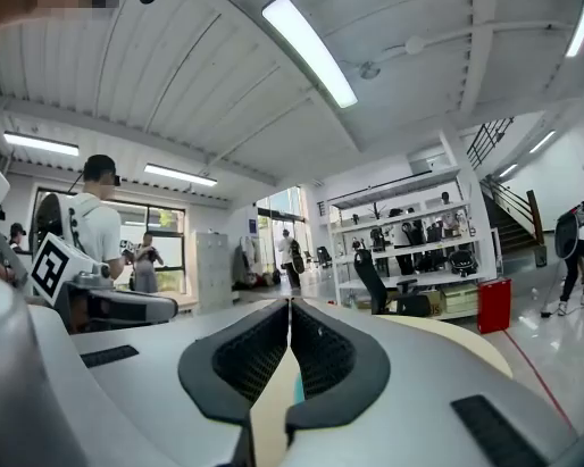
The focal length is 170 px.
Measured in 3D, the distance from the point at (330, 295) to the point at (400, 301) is 2.31 metres.
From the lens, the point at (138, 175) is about 2.58 metres away.
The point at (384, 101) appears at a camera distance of 1.64 metres.
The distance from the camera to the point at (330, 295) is 3.56 metres.
